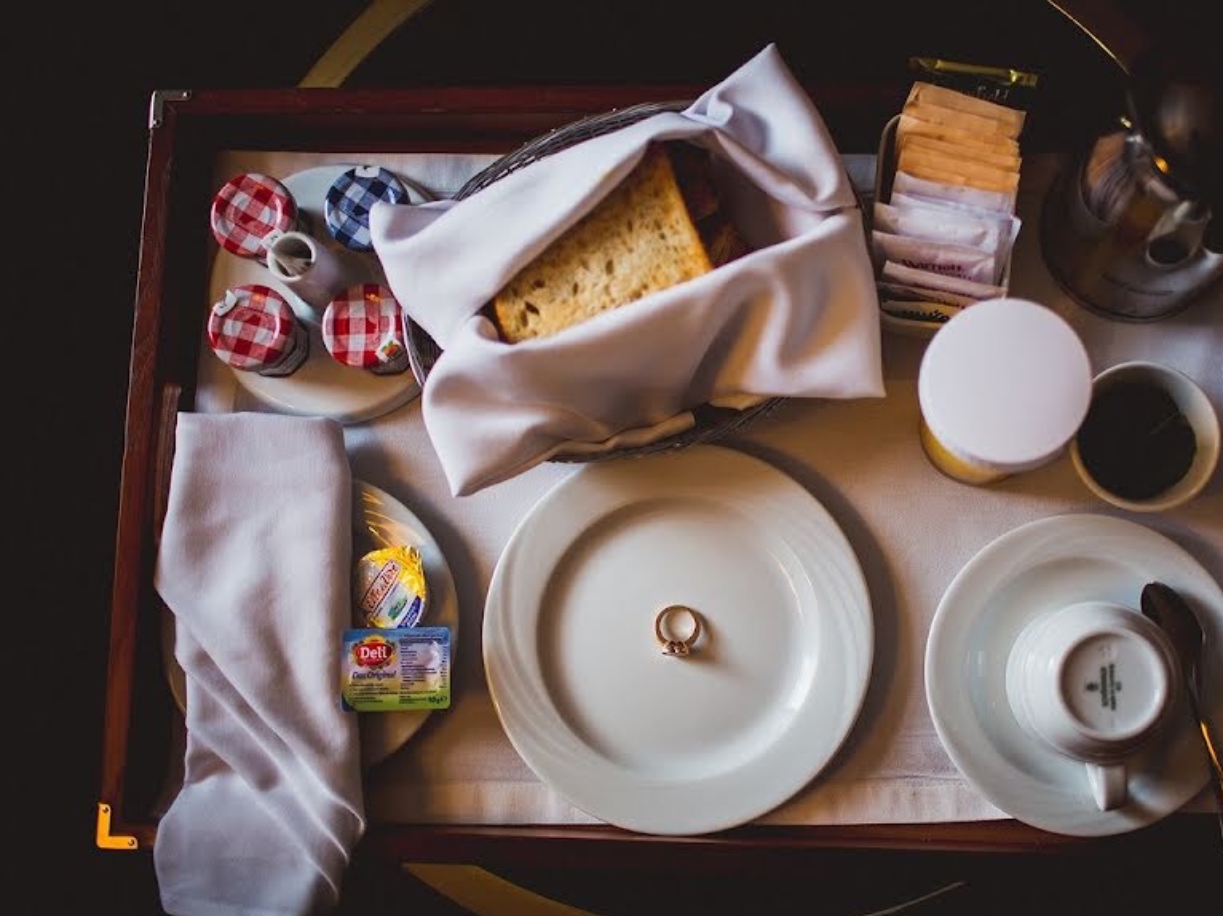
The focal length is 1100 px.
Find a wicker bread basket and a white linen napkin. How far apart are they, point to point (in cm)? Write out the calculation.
Wicker bread basket: pixel (538, 150), depth ≈ 55.2 cm
White linen napkin: pixel (261, 672), depth ≈ 55.8 cm
Gap in the image plane ≈ 29.9 cm
Depth gap = 55.8 - 55.2 = 0.6 cm
Total distance = √(gap in the image plane² + depth gap²) = √(29.9² + 0.6²) = 29.9 cm
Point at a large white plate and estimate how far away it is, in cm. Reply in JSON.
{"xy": [701, 698], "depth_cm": 57.7}
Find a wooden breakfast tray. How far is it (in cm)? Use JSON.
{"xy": [500, 134], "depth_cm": 61.3}
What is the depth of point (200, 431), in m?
0.570
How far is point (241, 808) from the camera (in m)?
0.562
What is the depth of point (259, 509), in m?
0.572
